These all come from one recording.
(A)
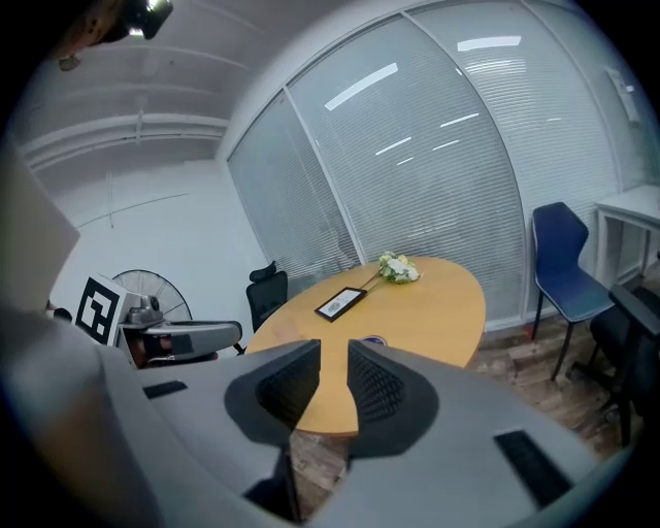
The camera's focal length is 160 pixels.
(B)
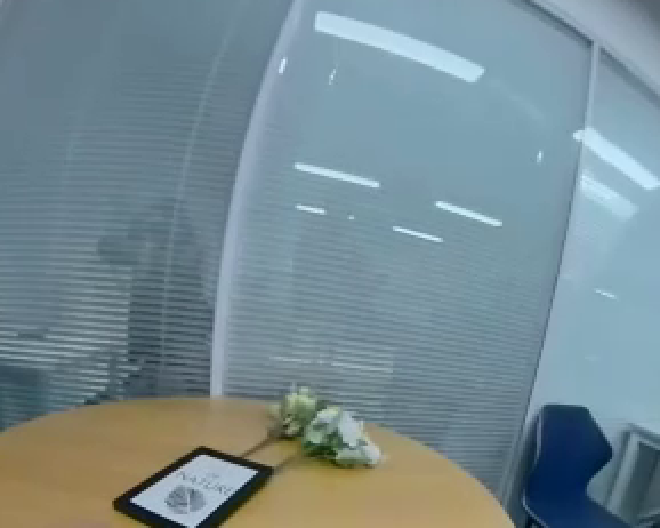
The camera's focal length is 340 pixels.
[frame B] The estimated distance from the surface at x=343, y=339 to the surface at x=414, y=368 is 249 millimeters.
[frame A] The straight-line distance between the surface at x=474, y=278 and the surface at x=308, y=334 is 622 millimeters.
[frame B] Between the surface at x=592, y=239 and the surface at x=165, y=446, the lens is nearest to the surface at x=165, y=446.
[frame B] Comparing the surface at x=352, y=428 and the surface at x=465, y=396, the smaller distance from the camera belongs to the surface at x=352, y=428.
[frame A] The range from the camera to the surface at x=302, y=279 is 1564 millimeters.
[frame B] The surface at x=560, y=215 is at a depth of 1142 millimeters.
